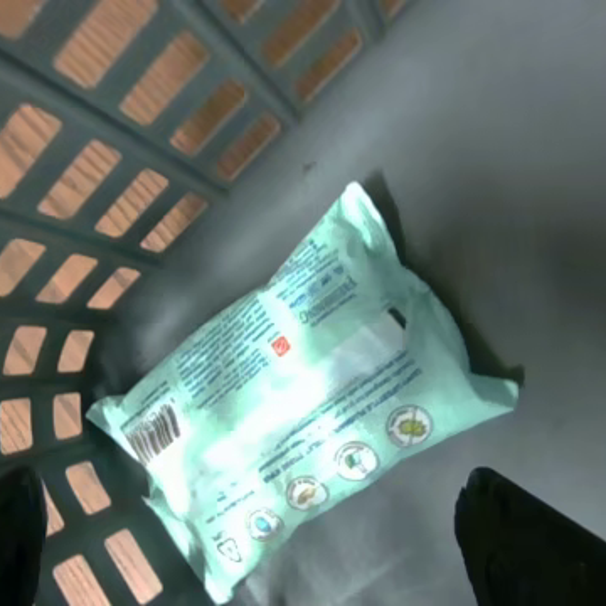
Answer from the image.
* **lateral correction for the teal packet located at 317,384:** Right.
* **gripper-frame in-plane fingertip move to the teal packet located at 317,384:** Right 0.8 inches / down 0.8 inches.
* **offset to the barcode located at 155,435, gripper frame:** Left 1.2 inches / down 2.0 inches / forward 3.1 inches.
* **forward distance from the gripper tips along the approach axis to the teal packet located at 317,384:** 2.6 inches.
